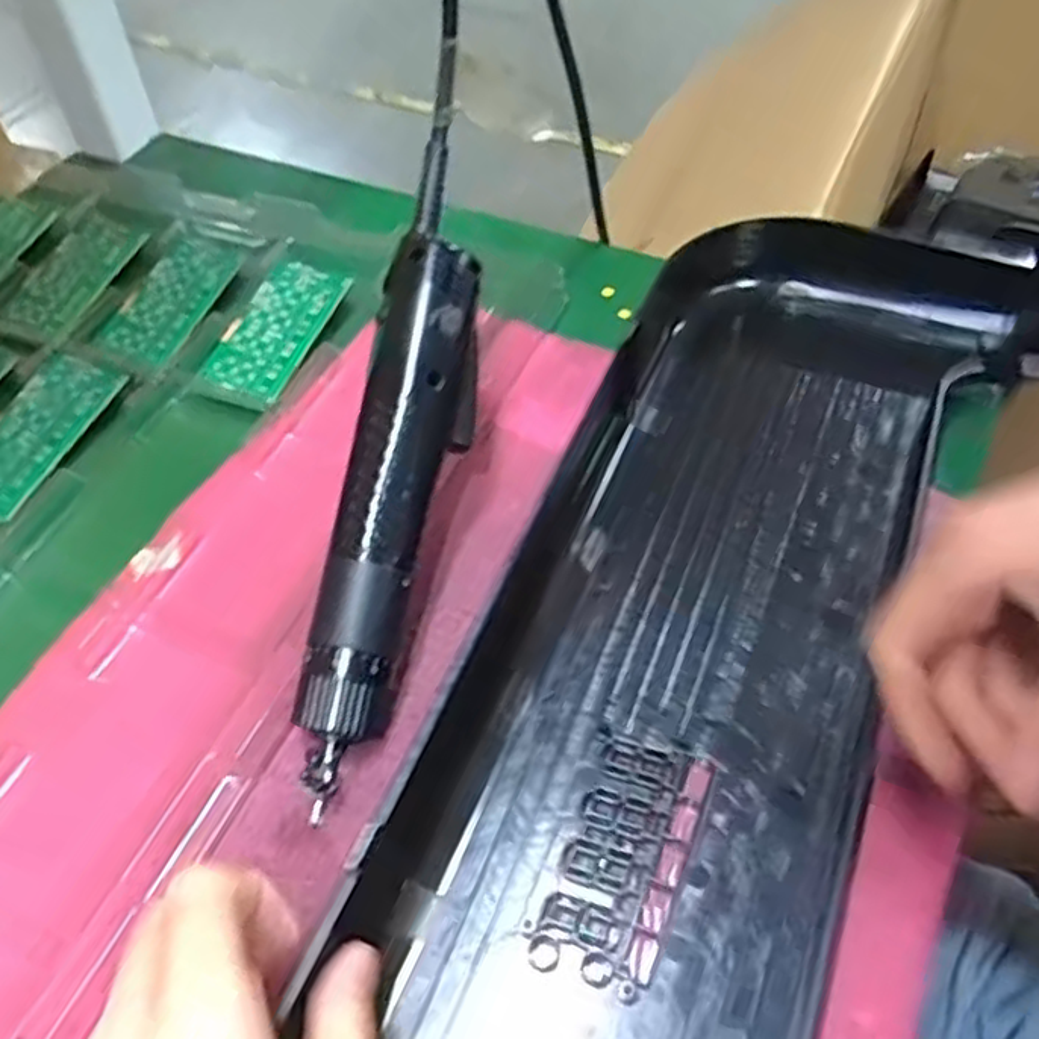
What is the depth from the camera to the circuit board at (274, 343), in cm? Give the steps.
Edge pixels: (317, 269), (228, 398)
True size parallel to the image plane ≈ 8.3 cm
Apparent size = sqrt((317 - 228)^2 + (398 - 269)^2) = 157 px
Focal length ≈ 940 px
Distance = focal length * true size / apparent size = 940 * 8.3 / 157 = 49.7 cm
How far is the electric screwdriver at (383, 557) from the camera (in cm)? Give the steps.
Edge pixels: (442, 239), (316, 824)
True size parallel to the image plane ≈ 23.2 cm
Apparent size = sqrt((442 - 316)^2 + (824 - 239)^2) = 598 px
Distance = focal length * true size / apparent size = 940 * 23.2 / 598 = 36.5 cm
